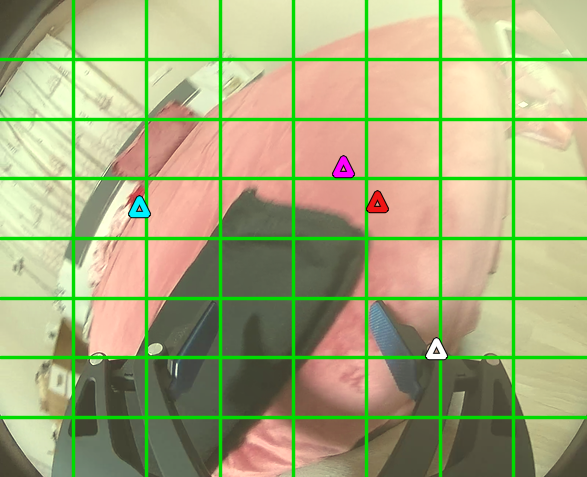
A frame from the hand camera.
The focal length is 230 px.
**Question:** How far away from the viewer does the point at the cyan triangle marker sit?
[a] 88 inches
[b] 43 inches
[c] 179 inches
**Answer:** b

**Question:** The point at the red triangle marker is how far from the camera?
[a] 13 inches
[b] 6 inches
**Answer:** b

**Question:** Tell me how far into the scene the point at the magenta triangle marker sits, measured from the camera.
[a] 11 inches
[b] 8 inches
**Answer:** b

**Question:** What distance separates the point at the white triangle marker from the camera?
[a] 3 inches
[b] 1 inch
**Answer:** a

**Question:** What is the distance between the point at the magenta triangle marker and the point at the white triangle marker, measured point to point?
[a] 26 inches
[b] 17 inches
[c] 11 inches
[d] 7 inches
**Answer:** d

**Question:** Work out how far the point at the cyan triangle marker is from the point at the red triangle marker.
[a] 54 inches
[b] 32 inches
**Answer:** a

